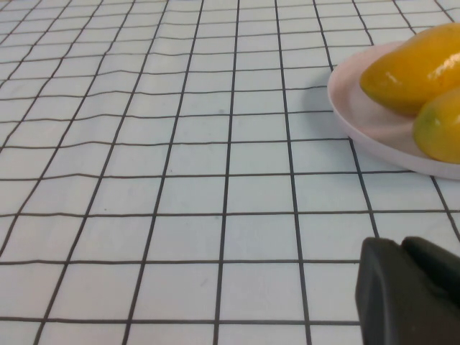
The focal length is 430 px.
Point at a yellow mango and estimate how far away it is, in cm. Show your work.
Pixel: (436, 125)
Edge pixels: (436, 97), (436, 159)
Apparent size = 159 - 97 = 62 px
Physical size ≈ 4.0 cm
Depth = focal length · physical size / apparent size = 430 · 4.0 / 62 = 27.7 cm
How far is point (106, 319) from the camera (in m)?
0.244
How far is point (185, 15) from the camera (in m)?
0.553
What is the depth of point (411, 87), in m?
0.321
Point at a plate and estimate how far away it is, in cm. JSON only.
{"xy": [377, 129], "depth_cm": 34.7}
